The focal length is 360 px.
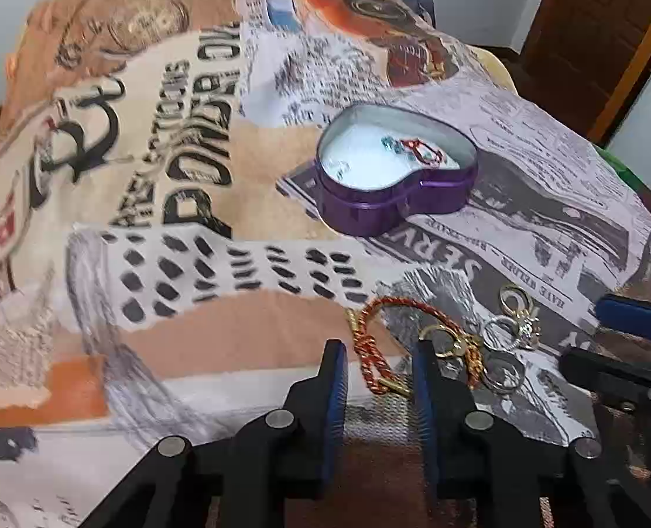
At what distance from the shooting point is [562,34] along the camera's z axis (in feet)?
4.465

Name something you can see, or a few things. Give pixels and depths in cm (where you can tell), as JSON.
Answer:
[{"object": "red-and-gold cord bracelet", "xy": [381, 347]}, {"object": "purple heart-shaped tin", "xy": [398, 178], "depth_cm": 19.6}]

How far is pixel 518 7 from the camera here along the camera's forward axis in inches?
58.79

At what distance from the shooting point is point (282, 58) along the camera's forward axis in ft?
0.917

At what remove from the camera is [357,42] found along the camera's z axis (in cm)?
35.1

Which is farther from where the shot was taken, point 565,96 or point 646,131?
point 565,96

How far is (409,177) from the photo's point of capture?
18.6 cm

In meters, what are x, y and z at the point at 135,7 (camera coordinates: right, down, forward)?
(-0.316, -0.388, 0.395)

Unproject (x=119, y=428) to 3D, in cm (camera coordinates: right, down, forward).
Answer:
(-7.0, 5.2, 9.5)

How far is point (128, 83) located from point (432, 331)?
0.995 ft

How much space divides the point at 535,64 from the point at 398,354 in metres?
2.268

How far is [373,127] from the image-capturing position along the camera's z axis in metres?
0.228

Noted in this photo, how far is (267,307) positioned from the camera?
0.471 feet

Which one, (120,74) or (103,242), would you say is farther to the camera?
(120,74)

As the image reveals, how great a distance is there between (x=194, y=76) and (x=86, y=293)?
228 mm

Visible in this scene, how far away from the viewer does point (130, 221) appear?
16.4 centimetres

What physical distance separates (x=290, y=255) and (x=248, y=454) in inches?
4.96

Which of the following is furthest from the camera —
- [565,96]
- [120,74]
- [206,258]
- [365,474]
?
[565,96]
